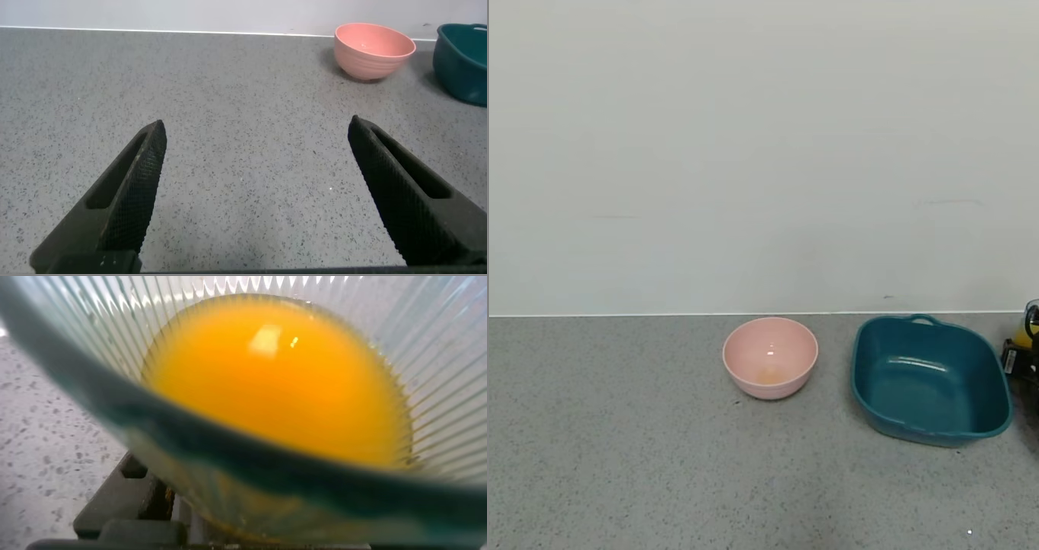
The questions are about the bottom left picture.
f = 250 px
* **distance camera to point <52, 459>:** 5 inches
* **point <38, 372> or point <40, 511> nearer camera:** point <40, 511>
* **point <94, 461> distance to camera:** 5 inches
